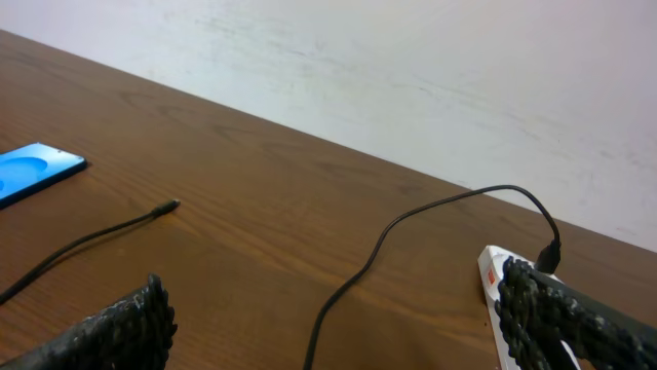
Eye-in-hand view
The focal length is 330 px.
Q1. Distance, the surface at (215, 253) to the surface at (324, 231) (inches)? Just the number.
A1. 5.1

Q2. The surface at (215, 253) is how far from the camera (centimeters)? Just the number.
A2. 32.9

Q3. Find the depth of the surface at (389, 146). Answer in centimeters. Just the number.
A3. 59.3

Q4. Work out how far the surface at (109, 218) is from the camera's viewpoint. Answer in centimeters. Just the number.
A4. 33.6

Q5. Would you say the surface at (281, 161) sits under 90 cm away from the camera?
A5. Yes

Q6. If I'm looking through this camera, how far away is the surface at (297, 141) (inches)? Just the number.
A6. 23.3

